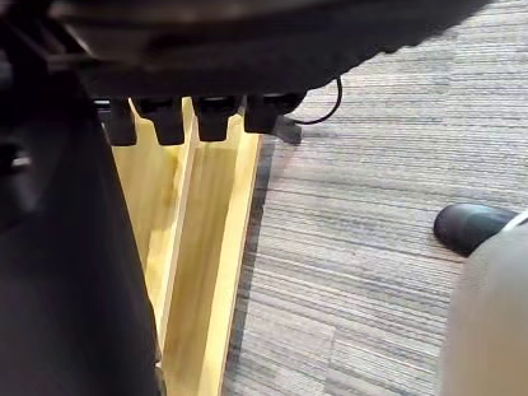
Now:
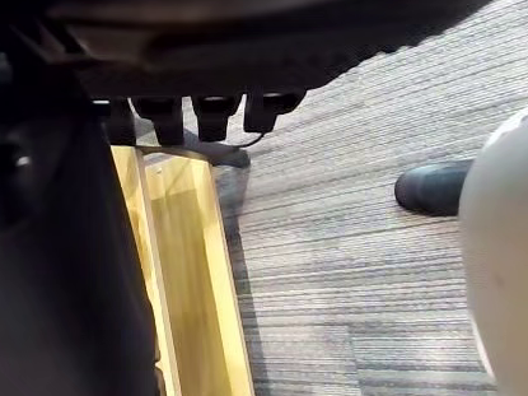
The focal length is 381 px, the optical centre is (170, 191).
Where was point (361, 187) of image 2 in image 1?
[403, 204]
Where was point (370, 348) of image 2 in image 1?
[349, 354]
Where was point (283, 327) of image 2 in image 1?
[272, 308]
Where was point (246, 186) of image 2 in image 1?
[287, 164]
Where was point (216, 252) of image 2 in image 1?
[236, 220]
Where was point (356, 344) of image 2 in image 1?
[336, 346]
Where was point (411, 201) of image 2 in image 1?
[448, 235]
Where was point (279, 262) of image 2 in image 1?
[291, 248]
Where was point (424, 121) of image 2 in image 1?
[495, 160]
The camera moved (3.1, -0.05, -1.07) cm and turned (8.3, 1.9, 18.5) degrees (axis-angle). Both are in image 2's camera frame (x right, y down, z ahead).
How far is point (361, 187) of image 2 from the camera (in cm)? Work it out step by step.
Same point in image 1: (403, 204)
Lens distortion: small
Without the rotation = (403, 204) rotated by (-8.3, -1.9, -18.5) degrees = (387, 186)
Shift in x = 387 − 361 = 26 px
Pixels from centre = 387 − 170 = 217 px
Depth = (focal length × move right − pixels from centre × move ahead) / shift = (381 × 3.1 − 217 × (-1.07)) / 26 = (1181.1 − (-232.19)) / 26 = 1413.29 / 26 = 54.4 cm
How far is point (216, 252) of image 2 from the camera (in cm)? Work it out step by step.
Same point in image 1: (236, 220)
Lens distortion: small
Without the rotation = (236, 220) rotated by (-8.3, -1.9, -18.5) degrees = (239, 254)
Shift in x = 239 − 216 = 23 px
Pixels from centre = 239 − 170 = 69 px
Depth = (focal length × move right − pixels from centre × move ahead) / shift = (381 × 3.1 − 69 × (-1.07)) / 23 = (1181.1 − (-73.83)) / 23 = 1254.93 / 23 = 54.6 cm
